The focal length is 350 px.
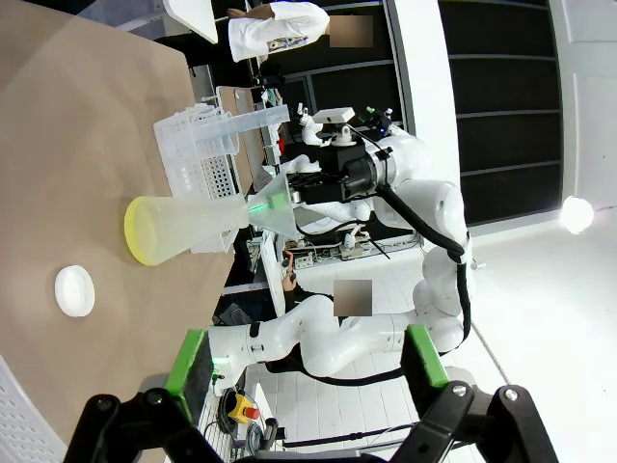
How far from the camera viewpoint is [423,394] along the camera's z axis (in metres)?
0.11

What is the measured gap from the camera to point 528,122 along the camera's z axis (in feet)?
14.10

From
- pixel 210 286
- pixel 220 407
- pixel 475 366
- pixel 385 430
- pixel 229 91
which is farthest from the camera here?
pixel 475 366

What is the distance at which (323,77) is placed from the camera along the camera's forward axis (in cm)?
418.6

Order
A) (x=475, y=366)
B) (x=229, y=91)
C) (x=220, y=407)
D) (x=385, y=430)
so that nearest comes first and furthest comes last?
(x=220, y=407), (x=385, y=430), (x=229, y=91), (x=475, y=366)

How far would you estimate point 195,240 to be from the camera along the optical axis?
45.8 centimetres

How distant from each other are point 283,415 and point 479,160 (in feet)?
13.66

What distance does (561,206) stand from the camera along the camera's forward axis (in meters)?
4.89

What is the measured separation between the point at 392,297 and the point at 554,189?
11.591 ft

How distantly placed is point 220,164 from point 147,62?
0.30 metres

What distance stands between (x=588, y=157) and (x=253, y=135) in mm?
4964

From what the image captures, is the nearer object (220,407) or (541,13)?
(220,407)

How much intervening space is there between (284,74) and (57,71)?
429.4cm

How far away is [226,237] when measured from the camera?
70.5 centimetres

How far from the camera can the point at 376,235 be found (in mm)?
5110

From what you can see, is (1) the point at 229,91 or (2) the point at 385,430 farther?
(1) the point at 229,91

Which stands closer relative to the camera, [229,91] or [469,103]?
[229,91]

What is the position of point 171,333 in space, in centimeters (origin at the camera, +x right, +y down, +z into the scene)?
(-21.8, 15.4, 51.6)

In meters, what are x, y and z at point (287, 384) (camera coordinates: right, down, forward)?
(-0.188, 1.419, 3.167)

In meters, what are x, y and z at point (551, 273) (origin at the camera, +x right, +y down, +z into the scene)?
(3.134, 0.463, 3.687)

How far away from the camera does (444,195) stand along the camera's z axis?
20.76 inches

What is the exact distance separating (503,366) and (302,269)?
3.08m

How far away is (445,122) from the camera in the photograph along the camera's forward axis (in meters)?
4.20
